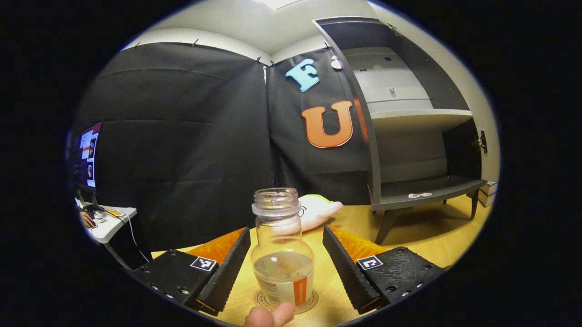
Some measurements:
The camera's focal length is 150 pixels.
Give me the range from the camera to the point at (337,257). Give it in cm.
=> That's 9.1 cm.
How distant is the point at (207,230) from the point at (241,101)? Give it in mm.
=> My estimate is 916 mm.
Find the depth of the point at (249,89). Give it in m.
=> Its depth is about 0.855 m.
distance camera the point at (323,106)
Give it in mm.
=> Roughly 771 mm.
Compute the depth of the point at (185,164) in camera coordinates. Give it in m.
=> It's 0.602 m away.
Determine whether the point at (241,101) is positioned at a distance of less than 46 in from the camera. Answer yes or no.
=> Yes
